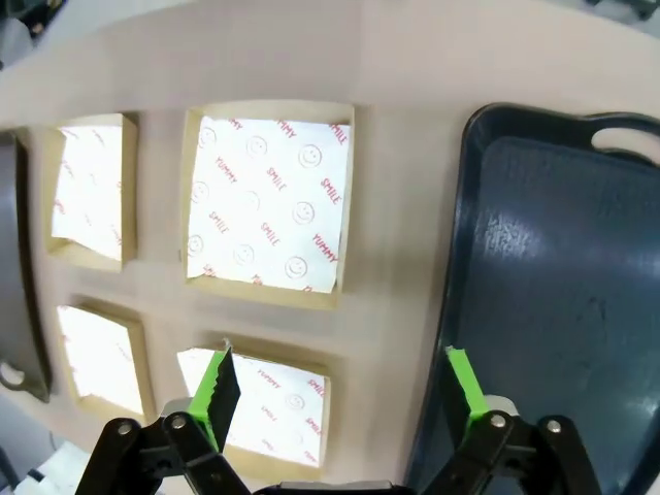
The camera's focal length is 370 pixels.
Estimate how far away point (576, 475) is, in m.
0.063
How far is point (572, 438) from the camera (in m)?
0.076
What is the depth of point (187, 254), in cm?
31.1
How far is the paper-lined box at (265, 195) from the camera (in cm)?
29.4
